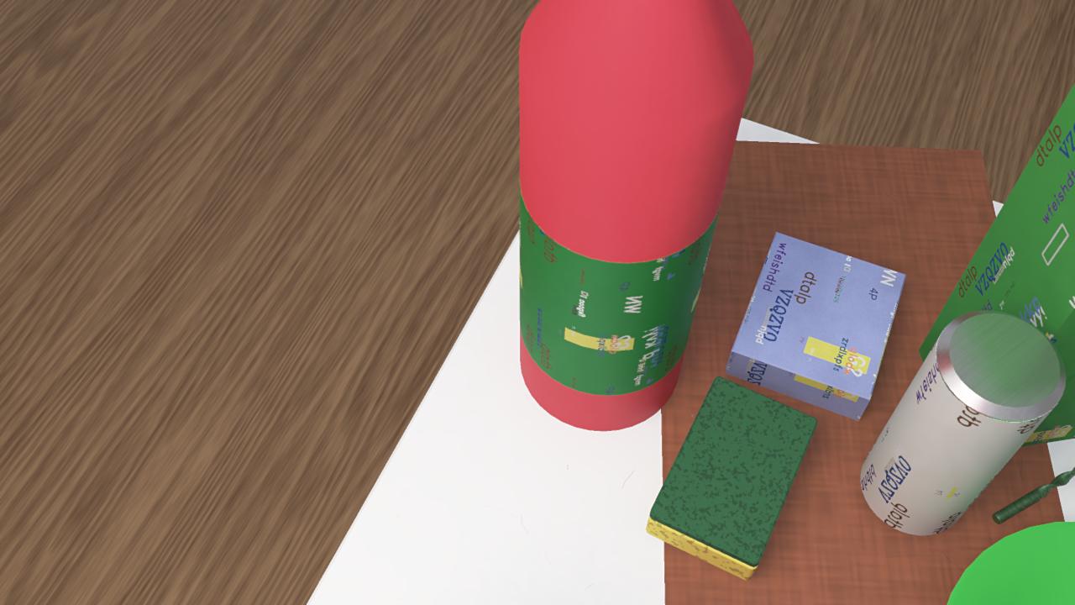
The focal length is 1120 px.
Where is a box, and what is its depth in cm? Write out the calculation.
Location: (817, 326)
Opposite edges: (750, 300), (884, 348)
Size in the image = √((884 - 750)² + (348 - 300)²) = 142 px
Real size ≈ 7.4 cm
Depth = focal length × real size / size in the image = 1120 × 7.4 / 142 = 58.4 cm
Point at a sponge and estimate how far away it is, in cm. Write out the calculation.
Location: (731, 477)
Opposite edges: (695, 555), (769, 398)
Size in the image = √((769 - 695)² + (555 - 398)²) = 174 px
Real size ≈ 8.9 cm
Depth = focal length × real size / size in the image = 1120 × 8.9 / 174 = 57.3 cm
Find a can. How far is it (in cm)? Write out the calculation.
Location: (961, 420)
Opposite edges: (911, 383), (1005, 463)
Size in the image = √((1005 - 911)² + (463 - 383)²) = 123 px
Real size ≈ 5.2 cm
Depth = focal length × real size / size in the image = 1120 × 5.2 / 123 = 47.3 cm
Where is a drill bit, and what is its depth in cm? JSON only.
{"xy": [1031, 497], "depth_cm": 56.9}
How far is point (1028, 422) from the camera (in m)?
0.46
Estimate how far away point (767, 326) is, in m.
0.60
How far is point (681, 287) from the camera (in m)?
0.50
